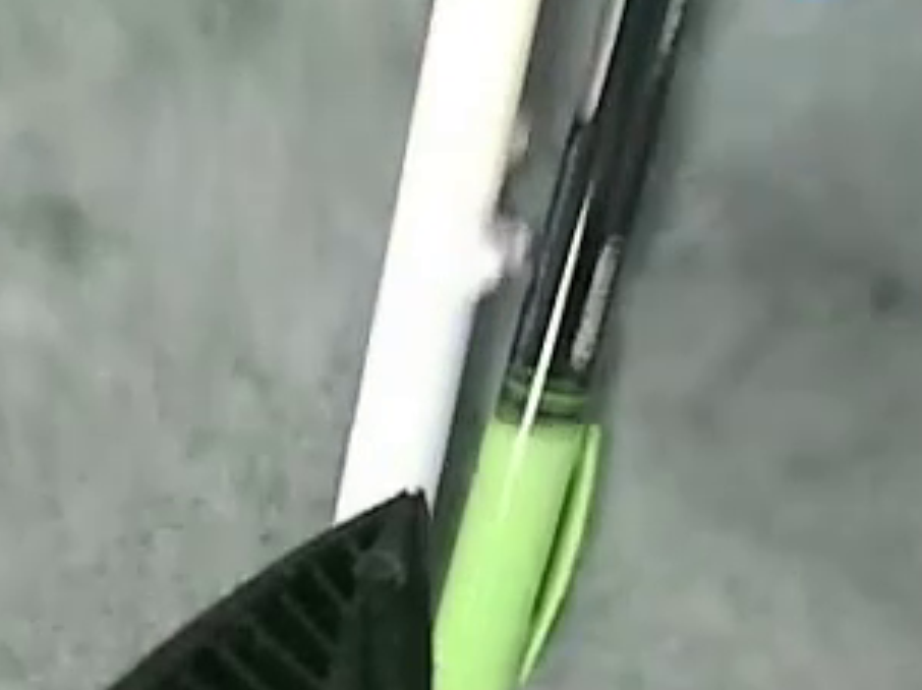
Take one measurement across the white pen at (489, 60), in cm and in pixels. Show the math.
Physical size ≈ 1.2 cm
Endpoints: (426, 48), (525, 67)
Apparent size = √((525 − 426)² + (67 − 48)²) = 101 px
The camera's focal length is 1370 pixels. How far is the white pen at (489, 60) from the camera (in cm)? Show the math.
Depth = focal length × physical size ÷ apparent size = 1370 × 1.2 ÷ 101 = 16.3 cm
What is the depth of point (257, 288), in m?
0.180
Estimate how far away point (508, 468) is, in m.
0.177
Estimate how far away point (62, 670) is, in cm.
19.1
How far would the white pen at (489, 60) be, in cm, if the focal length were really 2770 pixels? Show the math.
Depth = focal length × physical size ÷ apparent size = 2770 × 1.2 ÷ 101 = 32.9 cm
